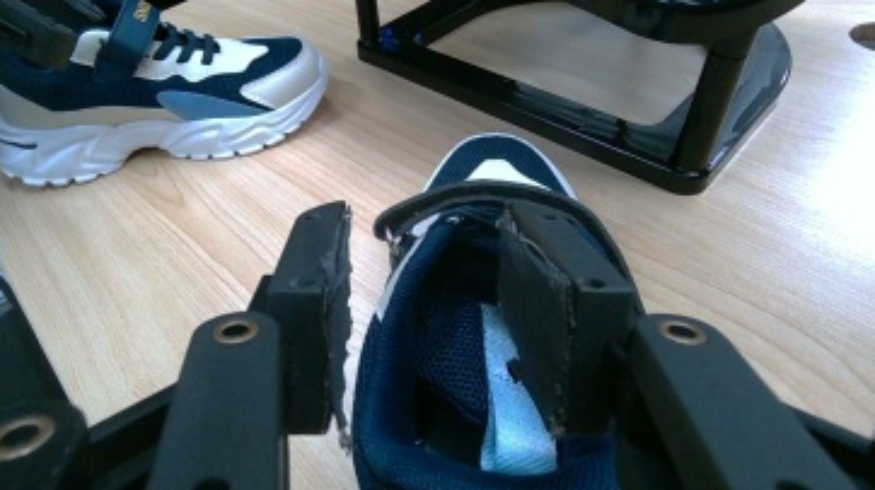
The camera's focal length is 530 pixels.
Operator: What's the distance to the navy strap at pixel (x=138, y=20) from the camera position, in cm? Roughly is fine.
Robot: About 30 cm from the camera.
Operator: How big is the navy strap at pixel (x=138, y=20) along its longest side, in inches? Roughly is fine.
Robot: About 2 in.
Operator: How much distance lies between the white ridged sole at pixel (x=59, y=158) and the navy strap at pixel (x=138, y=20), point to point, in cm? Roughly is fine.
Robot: 11 cm
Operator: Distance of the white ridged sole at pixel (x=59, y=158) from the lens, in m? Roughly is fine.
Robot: 0.33 m from the camera.
